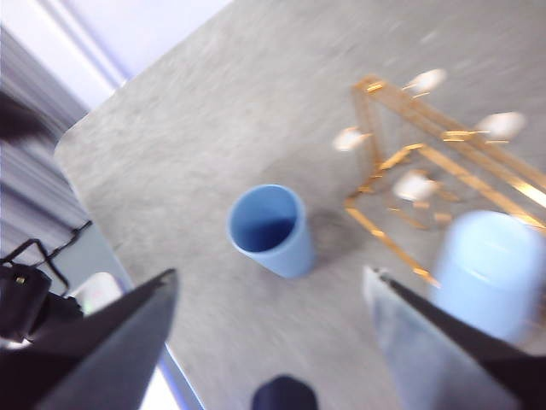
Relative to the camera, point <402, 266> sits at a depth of 17.1 inches.
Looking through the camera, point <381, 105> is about 21.9 inches away.
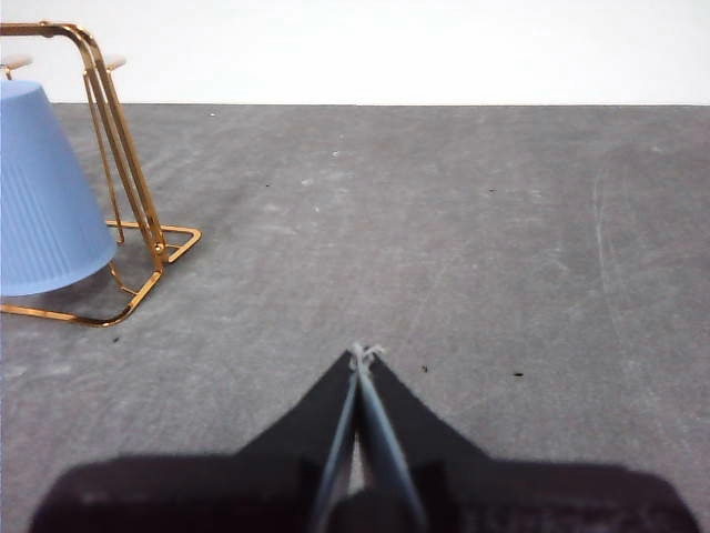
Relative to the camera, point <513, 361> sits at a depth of 11.5 inches.
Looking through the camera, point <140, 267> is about 15.2 inches away.
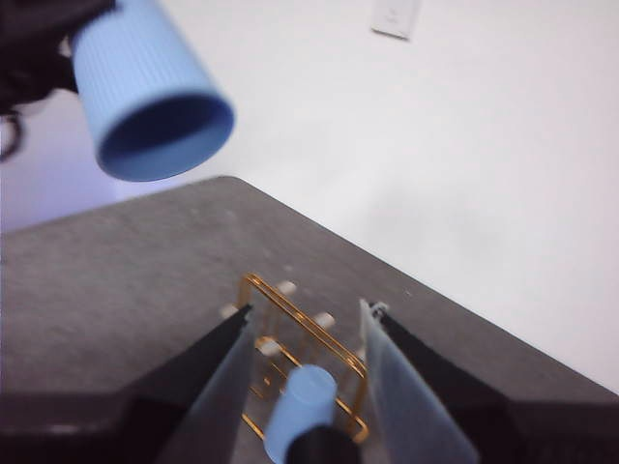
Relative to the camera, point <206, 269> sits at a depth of 34.0 inches.
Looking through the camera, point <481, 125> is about 31.0 inches away.
